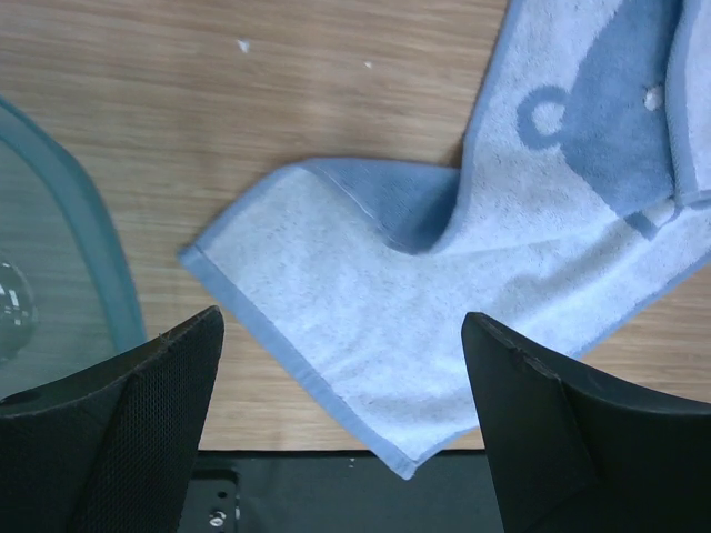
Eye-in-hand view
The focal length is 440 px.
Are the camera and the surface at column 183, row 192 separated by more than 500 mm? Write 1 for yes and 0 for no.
0
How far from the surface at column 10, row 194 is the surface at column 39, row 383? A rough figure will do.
approximately 121 mm
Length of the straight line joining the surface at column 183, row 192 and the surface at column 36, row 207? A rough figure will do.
approximately 80 mm
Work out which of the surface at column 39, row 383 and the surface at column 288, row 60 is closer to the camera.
the surface at column 288, row 60
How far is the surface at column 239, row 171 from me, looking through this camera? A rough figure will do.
approximately 247 mm
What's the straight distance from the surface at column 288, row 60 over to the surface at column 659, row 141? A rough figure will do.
approximately 232 mm
